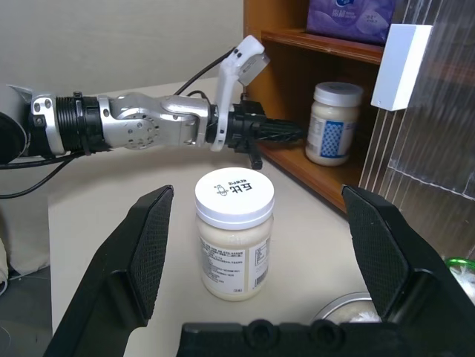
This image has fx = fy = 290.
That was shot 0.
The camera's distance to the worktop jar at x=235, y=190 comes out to 19.4 cm.
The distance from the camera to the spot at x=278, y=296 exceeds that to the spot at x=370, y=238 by 13.5 cm.
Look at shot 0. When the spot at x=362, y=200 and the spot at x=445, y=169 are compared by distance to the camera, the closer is the spot at x=362, y=200.
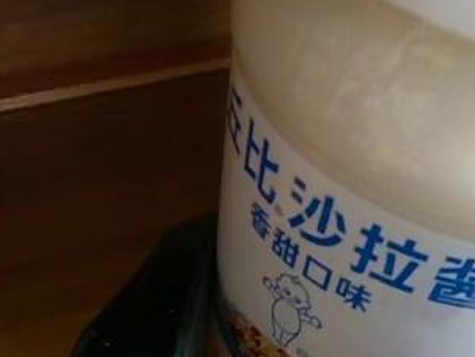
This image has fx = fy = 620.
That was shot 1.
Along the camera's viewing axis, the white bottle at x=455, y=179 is 5.3 cm out.
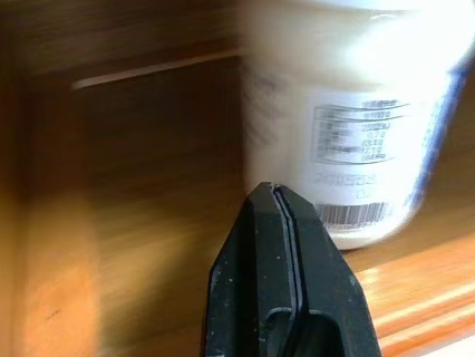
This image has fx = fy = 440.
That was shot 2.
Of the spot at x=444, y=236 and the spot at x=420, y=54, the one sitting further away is the spot at x=444, y=236.
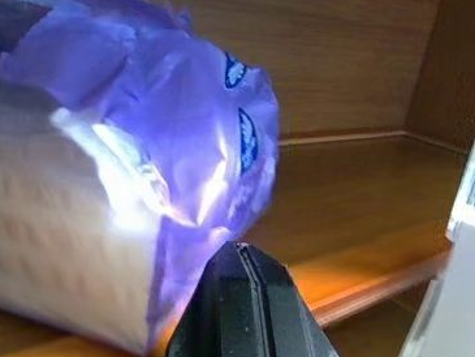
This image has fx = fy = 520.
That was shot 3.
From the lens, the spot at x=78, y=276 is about 12.4 cm away.
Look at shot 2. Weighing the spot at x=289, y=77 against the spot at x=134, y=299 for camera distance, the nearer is the spot at x=289, y=77.
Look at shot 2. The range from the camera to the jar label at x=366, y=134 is 10.3 cm.
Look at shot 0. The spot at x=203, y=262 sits 21.2 cm from the camera.
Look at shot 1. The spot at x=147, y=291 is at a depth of 8.4 cm.
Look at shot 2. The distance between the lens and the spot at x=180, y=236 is 14.2 cm.
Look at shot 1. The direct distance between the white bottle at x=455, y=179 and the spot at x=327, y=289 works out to 2.1 cm.
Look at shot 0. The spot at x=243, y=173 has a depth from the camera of 21.1 cm.
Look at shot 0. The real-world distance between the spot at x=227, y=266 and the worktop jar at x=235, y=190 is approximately 5.2 cm.
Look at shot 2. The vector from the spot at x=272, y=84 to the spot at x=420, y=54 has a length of 3.2 cm.
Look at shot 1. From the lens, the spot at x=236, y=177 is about 7.2 cm away.
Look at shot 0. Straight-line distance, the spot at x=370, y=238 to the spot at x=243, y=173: 13.2 cm.
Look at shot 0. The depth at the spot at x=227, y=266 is 19.7 cm.
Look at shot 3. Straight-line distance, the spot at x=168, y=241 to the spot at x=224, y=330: 5.0 cm.
